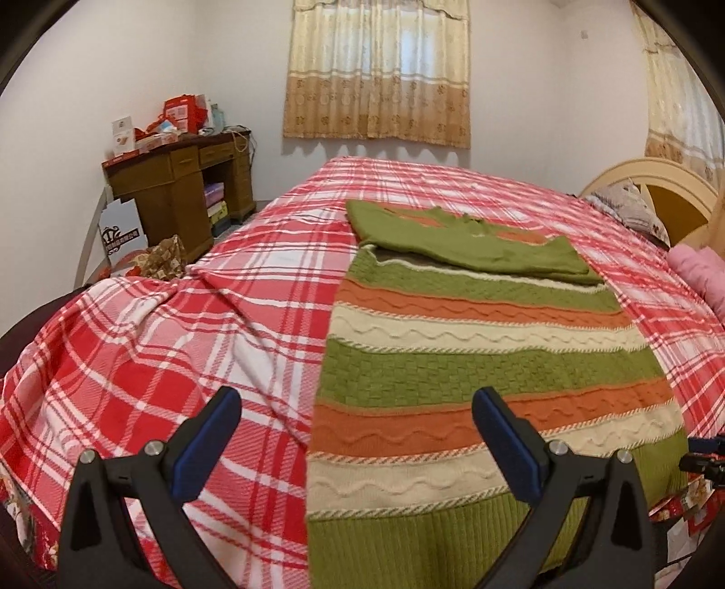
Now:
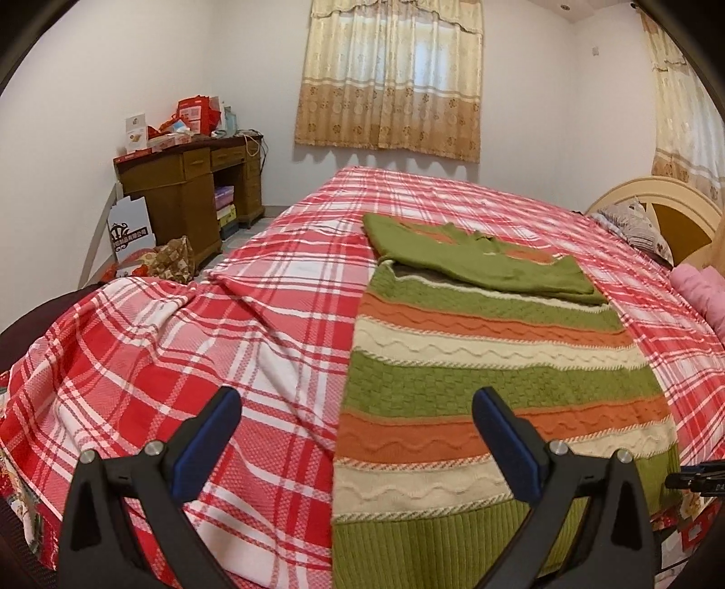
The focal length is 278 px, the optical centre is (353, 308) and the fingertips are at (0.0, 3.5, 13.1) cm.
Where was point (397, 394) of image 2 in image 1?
[375, 383]
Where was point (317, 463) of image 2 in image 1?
[293, 457]
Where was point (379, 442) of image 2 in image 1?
[356, 435]
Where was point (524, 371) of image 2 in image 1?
[515, 355]
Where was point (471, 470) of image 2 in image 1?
[457, 463]
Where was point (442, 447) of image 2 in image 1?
[424, 439]
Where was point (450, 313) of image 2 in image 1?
[434, 296]
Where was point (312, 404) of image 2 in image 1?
[287, 396]
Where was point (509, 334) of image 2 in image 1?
[498, 316]
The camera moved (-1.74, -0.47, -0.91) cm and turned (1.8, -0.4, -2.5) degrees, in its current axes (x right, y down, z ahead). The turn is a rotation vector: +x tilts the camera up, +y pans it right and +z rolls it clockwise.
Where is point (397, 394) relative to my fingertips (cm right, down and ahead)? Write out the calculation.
Match in image 1: (375, 383)
Lens distortion: small
Without the rotation = (375, 383) rotated by (-1.8, 0.4, 2.5) degrees = (374, 393)
Shift in x = 374 − 397 = -23 px
Pixels from centre = 374 − 353 = 21 px
Depth = (focal length × move right − pixels from centre × move ahead) ÷ shift = (278 × (-1.74) − 21 × (-0.91)) ÷ (-23) = (-483.72 − (-19.11)) ÷ (-23) = -464.61 ÷ (-23) = 20.2 cm
Right of the camera ≈ 3.3 cm
Down from the camera ≈ 6.6 cm
From the fingertips = (right, down, depth) − fingertips = (3.3, 6.6, 20.2) − (0.0, 3.5, 13.1) = (3.3, 3.1, 7.1) cm
Between the fingers? no
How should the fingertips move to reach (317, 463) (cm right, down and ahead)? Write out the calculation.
Match in image 1: (293, 457)
Lens distortion: too large to triangulate
Depth ≈ 15.8 cm
Right of the camera ≈ -2.3 cm
Down from the camera ≈ 10.0 cm
From the fingertips = (right, down, depth) − fingertips = (-2.3, 10.0, 15.8) − (0.0, 3.5, 13.1) = (-2.3, 6.5, 2.7) cm
Between the fingers? no
